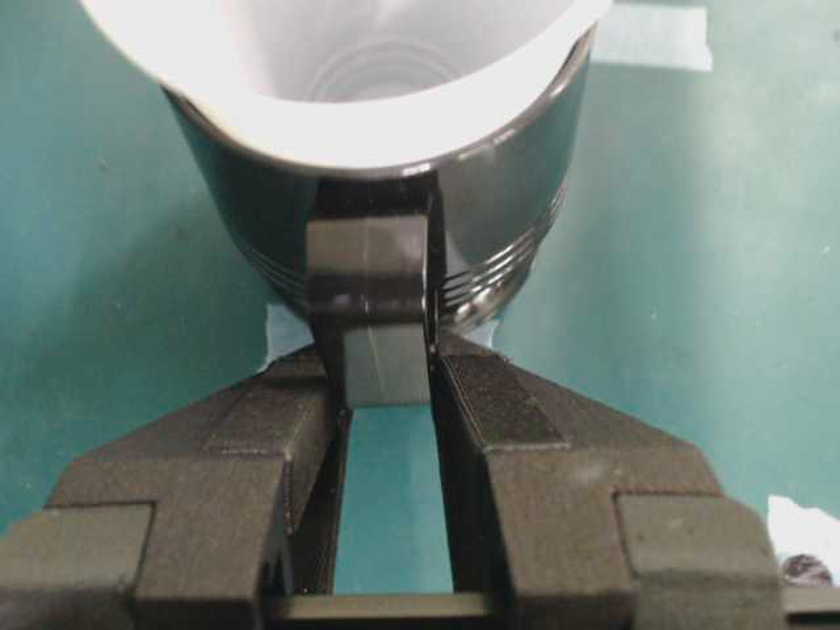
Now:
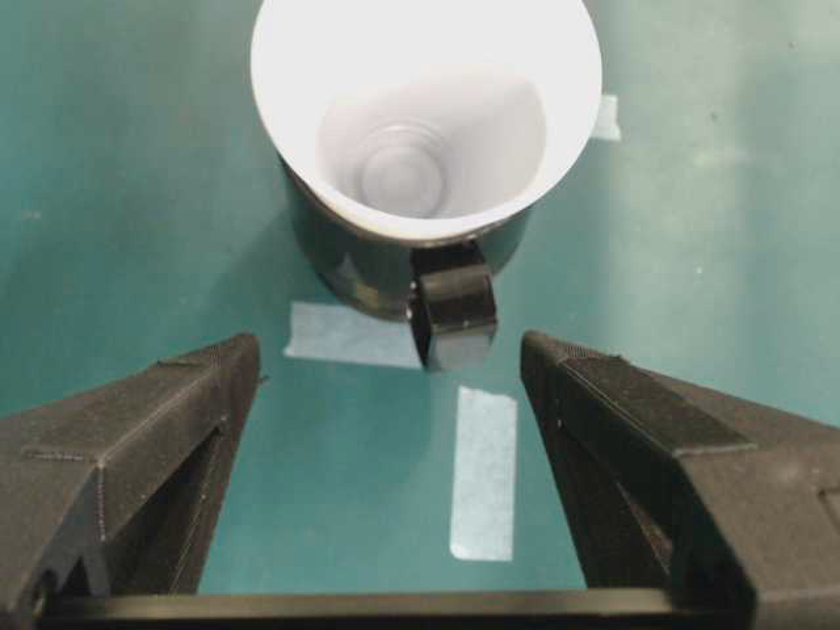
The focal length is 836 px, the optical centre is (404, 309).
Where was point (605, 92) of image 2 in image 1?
[689, 4]
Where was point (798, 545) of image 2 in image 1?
on the gripper
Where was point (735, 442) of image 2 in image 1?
on the gripper
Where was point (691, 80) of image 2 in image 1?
out of view
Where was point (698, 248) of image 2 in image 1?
[821, 213]
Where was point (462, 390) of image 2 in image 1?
hidden
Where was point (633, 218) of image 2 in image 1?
[732, 173]
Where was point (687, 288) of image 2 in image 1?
[807, 267]
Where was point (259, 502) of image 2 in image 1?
hidden
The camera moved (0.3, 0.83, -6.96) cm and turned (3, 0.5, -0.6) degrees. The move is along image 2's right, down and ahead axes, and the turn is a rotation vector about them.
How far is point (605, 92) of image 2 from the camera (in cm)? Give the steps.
Same point in image 1: (689, 4)
Lens distortion: small
Without the rotation = (689, 4) rotated by (-3, -0.5, 0.6) degrees = (679, 56)
Parallax in x = 679 - 605 = 74 px
Pixels from centre = 679 - 404 = 275 px
Depth = (focal length * move right - pixels from centre * move ahead) / parallax = (836 * 0.3 - 275 * (-6.96)) / 74 = (250.8 - (-1914)) / 74 = 2164.8 / 74 = 29.3 cm
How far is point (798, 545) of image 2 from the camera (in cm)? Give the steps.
Same point in image 1: it moves with the camera, so can't triangulate
Depth by eye ≈ 7.3 cm
